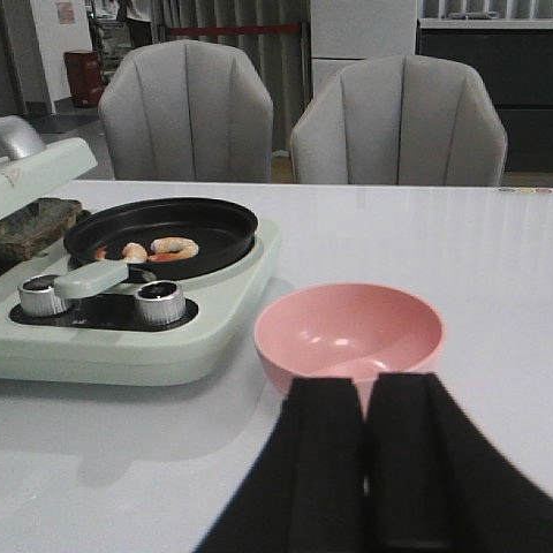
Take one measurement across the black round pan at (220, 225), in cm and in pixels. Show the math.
True span ~ 16.2 cm
Opposite edges: (63, 239), (254, 239)
Apparent span = 254 - 63 = 191 px
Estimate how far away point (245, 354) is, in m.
0.459
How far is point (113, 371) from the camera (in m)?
0.380
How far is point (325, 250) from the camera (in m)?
0.664
